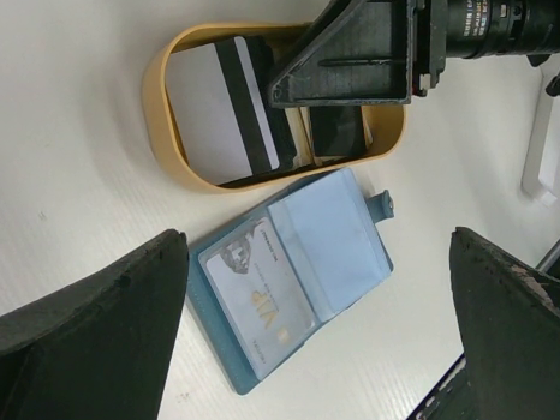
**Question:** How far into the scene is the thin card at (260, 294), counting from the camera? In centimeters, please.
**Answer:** 34.7 centimeters

